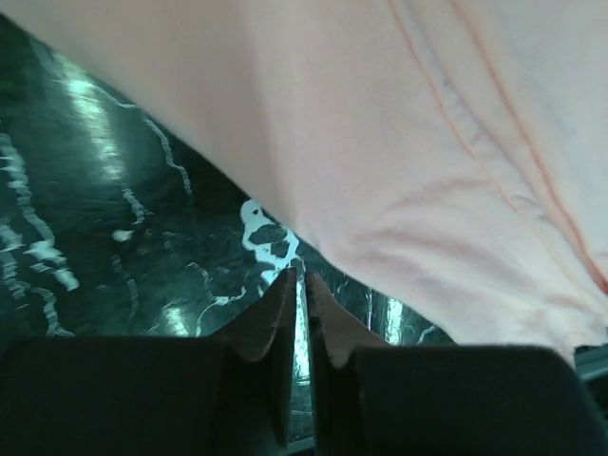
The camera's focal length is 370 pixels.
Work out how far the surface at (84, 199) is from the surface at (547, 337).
Somewhere around 31 cm.

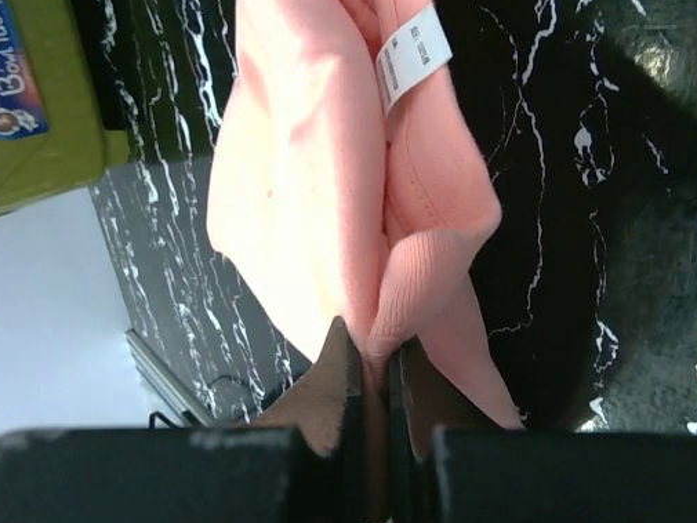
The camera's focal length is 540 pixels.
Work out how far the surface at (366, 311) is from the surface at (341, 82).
Somewhere around 7 cm.

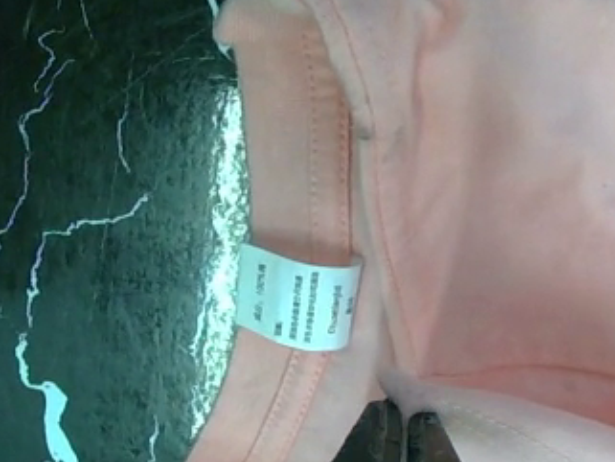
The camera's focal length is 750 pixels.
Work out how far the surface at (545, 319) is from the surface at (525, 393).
Somewhere around 2 cm.

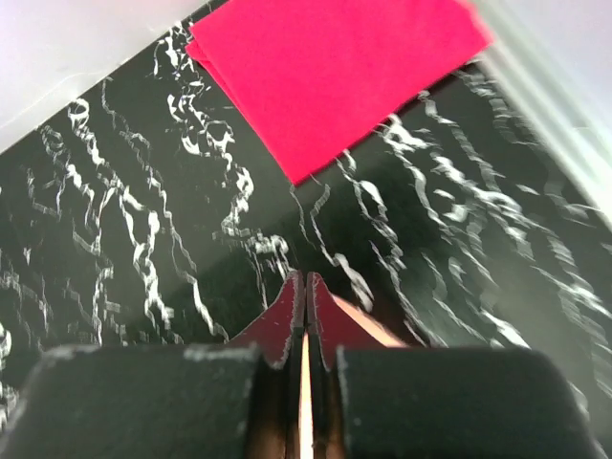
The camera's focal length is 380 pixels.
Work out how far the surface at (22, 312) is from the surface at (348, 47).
Somewhere around 44 cm.

